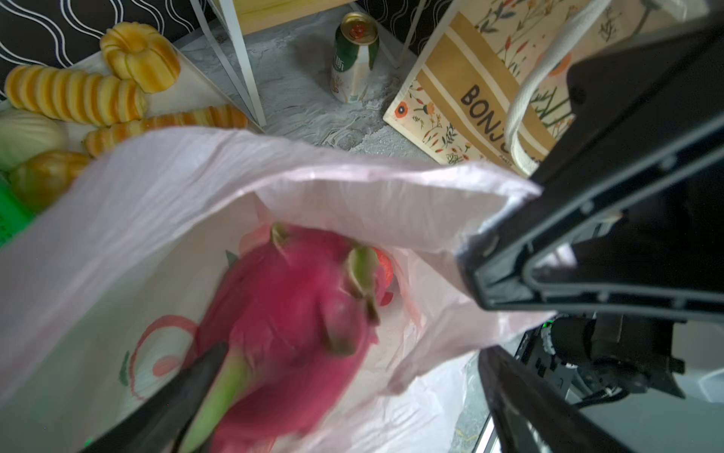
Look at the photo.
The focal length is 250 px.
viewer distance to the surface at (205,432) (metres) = 0.081
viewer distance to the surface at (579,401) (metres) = 0.377
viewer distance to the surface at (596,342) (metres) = 0.307
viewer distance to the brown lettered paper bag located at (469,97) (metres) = 0.335
